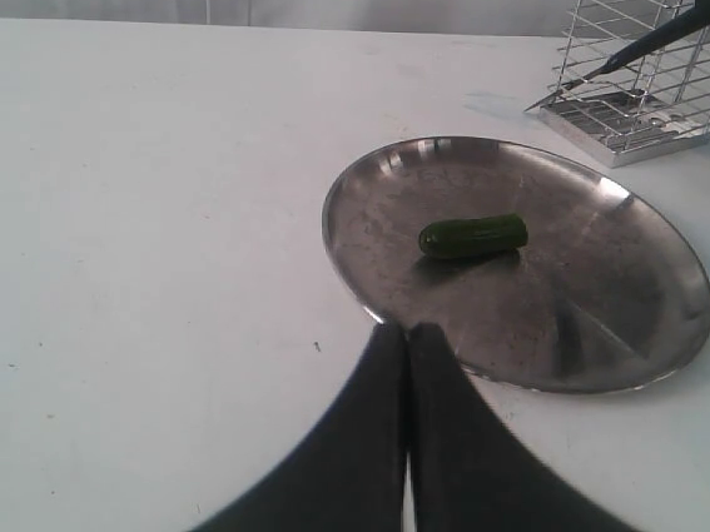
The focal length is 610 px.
which way to nudge the arm for the plate at (599,307), left or right
Right
If I'm looking through this camera, how far away is the plate at (599,307)?
38.9 cm
